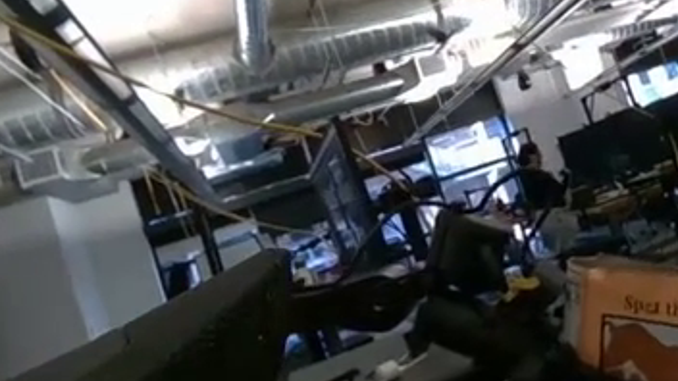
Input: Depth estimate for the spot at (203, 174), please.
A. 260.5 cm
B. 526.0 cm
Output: B
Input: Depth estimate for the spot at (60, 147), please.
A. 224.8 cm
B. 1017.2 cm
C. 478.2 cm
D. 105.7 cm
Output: C
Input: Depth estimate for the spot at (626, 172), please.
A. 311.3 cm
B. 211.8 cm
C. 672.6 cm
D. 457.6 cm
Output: D
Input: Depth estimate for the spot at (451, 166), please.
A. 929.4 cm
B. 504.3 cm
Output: B
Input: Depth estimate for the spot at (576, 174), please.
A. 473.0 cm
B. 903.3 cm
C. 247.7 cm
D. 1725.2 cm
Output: A
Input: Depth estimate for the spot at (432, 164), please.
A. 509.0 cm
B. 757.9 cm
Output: A
